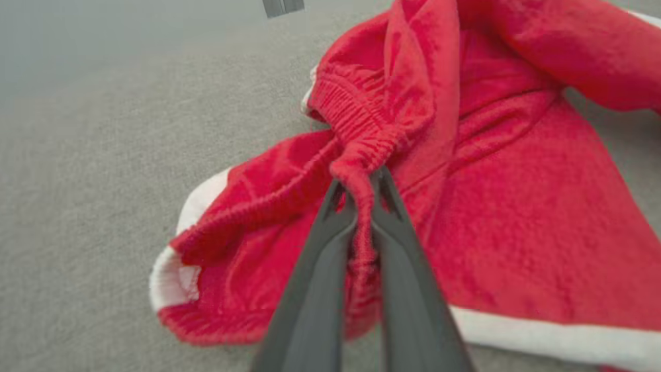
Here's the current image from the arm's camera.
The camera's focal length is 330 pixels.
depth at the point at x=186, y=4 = 51.2 cm
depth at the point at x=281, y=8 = 56.7 cm
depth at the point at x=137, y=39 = 52.2 cm
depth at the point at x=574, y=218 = 12.8 cm
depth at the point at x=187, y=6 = 51.5 cm
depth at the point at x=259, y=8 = 55.5 cm
